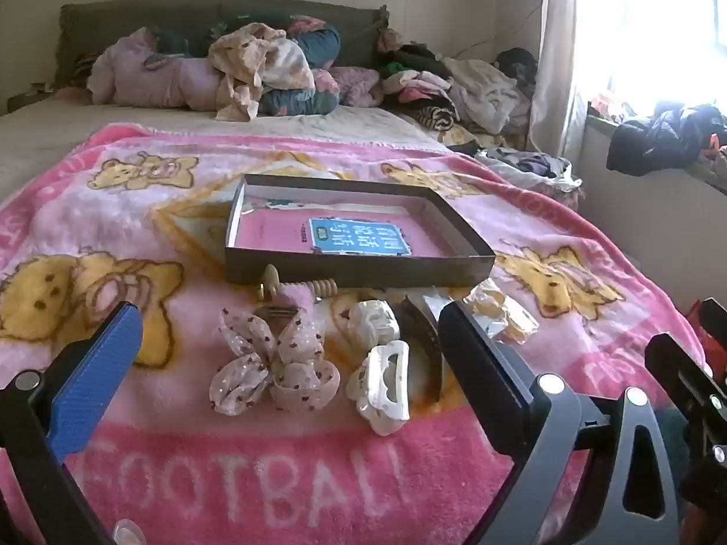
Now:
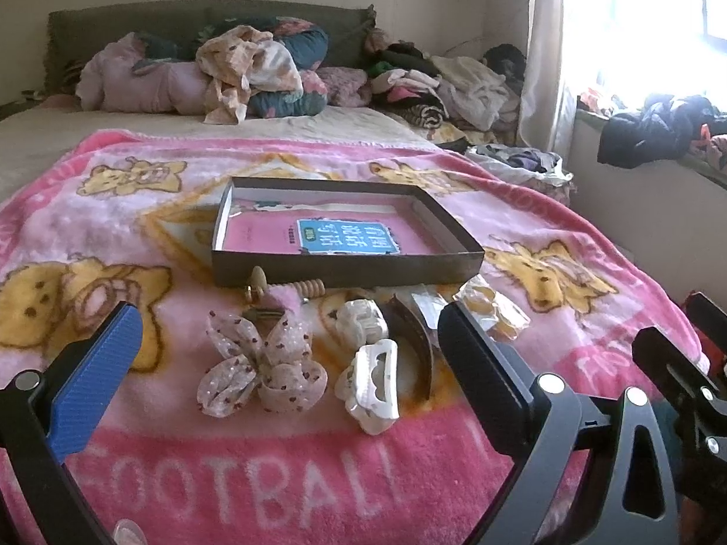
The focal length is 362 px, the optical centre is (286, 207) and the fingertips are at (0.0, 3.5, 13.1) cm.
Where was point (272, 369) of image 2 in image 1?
[284, 368]
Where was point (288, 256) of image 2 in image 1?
[300, 254]
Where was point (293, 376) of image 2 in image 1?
[306, 375]
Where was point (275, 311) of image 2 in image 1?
[288, 309]
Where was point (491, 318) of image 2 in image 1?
[501, 322]
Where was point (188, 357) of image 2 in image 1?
[200, 354]
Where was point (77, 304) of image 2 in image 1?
[88, 298]
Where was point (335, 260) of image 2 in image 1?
[347, 260]
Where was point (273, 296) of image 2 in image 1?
[286, 295]
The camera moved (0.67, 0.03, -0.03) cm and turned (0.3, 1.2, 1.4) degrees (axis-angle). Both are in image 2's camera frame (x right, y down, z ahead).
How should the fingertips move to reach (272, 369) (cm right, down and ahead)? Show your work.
Match in image 1: (284, 368)
Lens distortion: small
With the camera's turn undone = (284, 368) rotated by (-0.3, -1.2, -1.4) degrees = (280, 370)
Shift in x = 280 - 272 = 8 px, too small to triangulate
Depth ≈ 23.6 cm
Right of the camera ≈ -1.0 cm
Down from the camera ≈ 11.4 cm
Offset = (right, down, depth) - fingertips = (-1.0, 11.4, 23.6) - (0.0, 3.5, 13.1) = (-1.0, 7.9, 10.5) cm
Between the fingers? no
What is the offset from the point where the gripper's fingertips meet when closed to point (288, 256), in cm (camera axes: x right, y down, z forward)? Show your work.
Match in image 1: (300, 254)
Lens distortion: small
With the camera's turn undone = (300, 254) rotated by (-0.3, -1.2, -1.4) degrees = (294, 256)
Shift in x = 294 - 288 = 6 px, too small to triangulate
Depth ≈ 34.2 cm
Right of the camera = (x - centre x) * depth / focal length = (288 - 286) * 34.2 / 362 = 0.2 cm
Down from the camera = (y - centre y) * depth / focal length = (256 - 207) * 34.2 / 362 = 4.6 cm
Offset = (right, down, depth) - fingertips = (0.2, 4.6, 34.2) - (0.0, 3.5, 13.1) = (0.2, 1.1, 21.1) cm
Between the fingers? no
